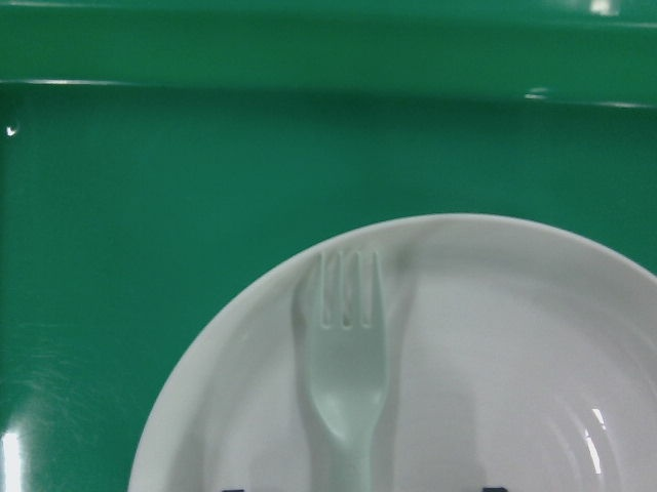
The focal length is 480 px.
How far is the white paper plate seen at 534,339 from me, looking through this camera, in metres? I'd say 0.131 m.
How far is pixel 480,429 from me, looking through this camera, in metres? I'd say 0.129 m.
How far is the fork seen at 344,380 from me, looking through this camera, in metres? I'd say 0.131 m.
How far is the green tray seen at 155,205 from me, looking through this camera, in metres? I'd say 0.141 m.
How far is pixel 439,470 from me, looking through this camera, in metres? I'd say 0.128 m.
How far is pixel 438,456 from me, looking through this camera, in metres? I'd say 0.129 m.
